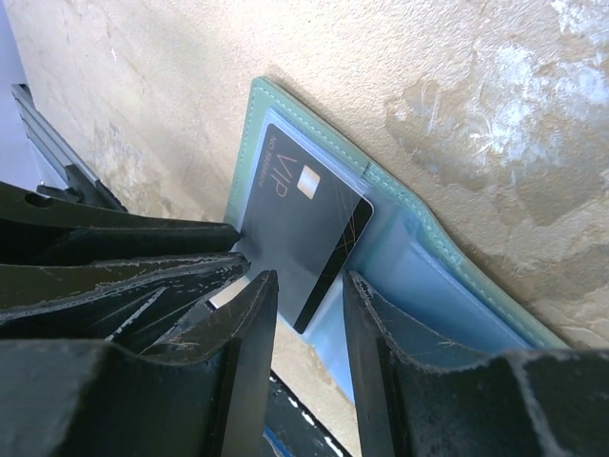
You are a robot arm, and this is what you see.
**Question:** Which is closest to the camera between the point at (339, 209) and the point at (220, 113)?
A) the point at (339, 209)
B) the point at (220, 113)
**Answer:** A) the point at (339, 209)

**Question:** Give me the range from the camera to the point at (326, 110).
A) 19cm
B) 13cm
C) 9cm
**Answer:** B) 13cm

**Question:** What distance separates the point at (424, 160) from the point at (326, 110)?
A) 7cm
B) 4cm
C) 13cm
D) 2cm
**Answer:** B) 4cm

